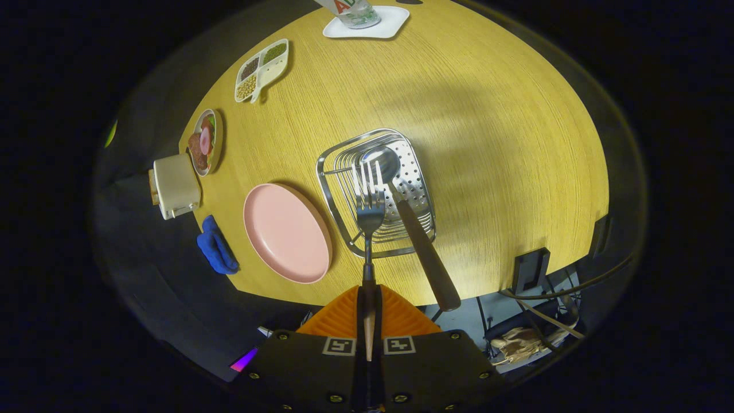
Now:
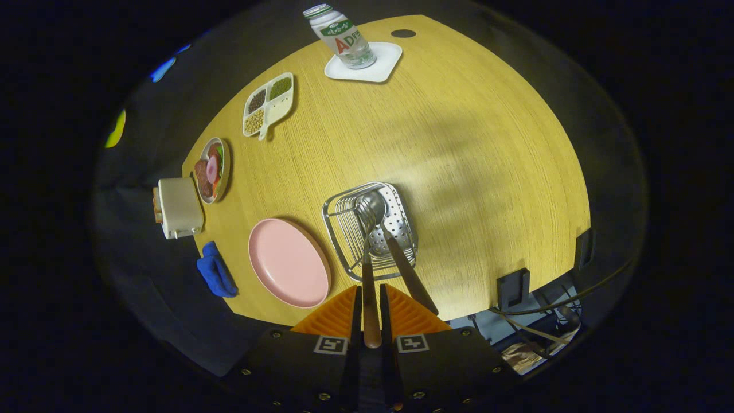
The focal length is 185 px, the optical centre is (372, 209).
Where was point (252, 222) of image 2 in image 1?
[246, 189]
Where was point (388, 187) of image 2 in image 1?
[399, 141]
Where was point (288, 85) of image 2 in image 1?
[283, 49]
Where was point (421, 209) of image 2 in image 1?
[437, 169]
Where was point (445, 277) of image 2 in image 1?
[462, 251]
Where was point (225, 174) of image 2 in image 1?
[217, 143]
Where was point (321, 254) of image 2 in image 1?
[321, 223]
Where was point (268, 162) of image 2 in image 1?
[262, 124]
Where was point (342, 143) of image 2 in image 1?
[344, 96]
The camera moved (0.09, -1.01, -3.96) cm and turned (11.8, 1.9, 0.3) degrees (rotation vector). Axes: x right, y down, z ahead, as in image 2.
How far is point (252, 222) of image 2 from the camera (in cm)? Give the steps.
Match in image 1: (246, 189)
Lens distortion: too large to triangulate
Estimated depth: about 34.7 cm
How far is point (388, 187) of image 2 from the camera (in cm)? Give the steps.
Match in image 1: (399, 141)
Lens distortion: too large to triangulate
Estimated depth: about 24.3 cm
